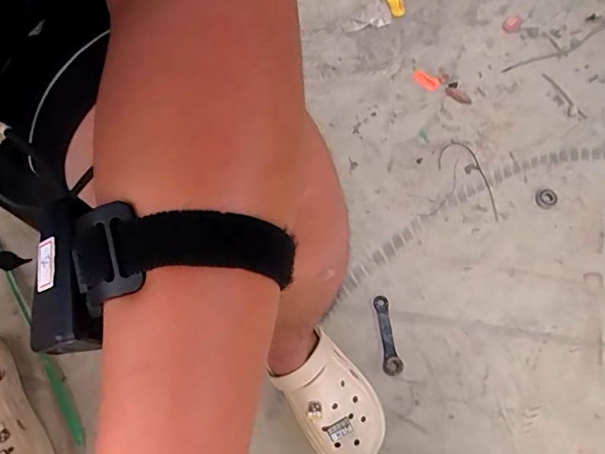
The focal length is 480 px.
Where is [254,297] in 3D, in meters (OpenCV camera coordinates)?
(-0.019, 0.028, 0.189)

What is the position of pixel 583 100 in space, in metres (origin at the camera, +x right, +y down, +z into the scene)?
(0.499, -0.222, 0.892)

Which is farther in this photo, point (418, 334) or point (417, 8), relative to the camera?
point (417, 8)

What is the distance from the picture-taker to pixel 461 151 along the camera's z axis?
0.874 metres

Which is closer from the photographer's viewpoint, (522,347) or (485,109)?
(522,347)

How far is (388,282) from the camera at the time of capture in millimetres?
789

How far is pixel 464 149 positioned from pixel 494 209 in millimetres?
120

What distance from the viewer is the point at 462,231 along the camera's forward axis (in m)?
0.824

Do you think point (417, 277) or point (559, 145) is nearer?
point (417, 277)

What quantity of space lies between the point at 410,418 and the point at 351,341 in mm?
143

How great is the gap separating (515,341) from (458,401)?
137 millimetres

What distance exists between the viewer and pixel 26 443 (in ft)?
2.094

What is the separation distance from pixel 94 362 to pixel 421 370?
510mm

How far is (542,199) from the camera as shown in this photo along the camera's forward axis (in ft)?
2.765

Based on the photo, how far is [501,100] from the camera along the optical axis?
35.71 inches

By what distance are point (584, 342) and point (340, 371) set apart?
40.4 cm

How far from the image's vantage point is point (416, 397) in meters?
0.721

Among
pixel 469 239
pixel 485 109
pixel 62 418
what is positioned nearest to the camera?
pixel 62 418

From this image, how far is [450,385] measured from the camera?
2.408ft

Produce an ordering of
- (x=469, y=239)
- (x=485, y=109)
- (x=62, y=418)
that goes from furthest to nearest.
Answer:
(x=485, y=109)
(x=469, y=239)
(x=62, y=418)

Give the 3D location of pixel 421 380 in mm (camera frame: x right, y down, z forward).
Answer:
(183, 237, 731)

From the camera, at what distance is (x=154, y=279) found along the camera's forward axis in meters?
0.171

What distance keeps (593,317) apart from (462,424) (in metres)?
0.283
